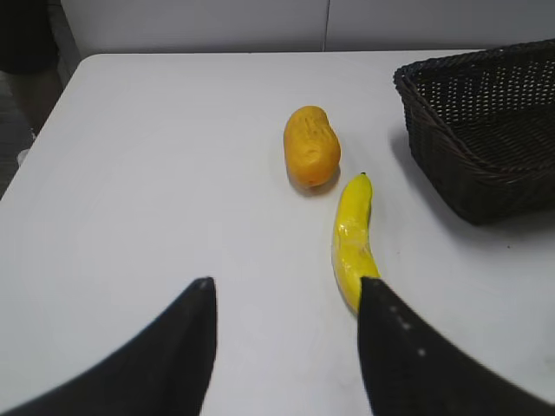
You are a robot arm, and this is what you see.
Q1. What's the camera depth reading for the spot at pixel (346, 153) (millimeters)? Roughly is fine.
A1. 457 millimeters

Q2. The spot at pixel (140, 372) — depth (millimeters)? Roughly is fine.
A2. 73 millimeters

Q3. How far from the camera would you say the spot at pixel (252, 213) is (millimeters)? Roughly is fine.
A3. 399 millimeters

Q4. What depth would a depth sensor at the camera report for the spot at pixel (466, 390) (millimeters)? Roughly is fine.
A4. 68 millimeters

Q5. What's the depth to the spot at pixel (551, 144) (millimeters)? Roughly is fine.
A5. 446 millimeters

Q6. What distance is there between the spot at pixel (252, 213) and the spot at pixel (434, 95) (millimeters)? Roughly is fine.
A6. 223 millimeters

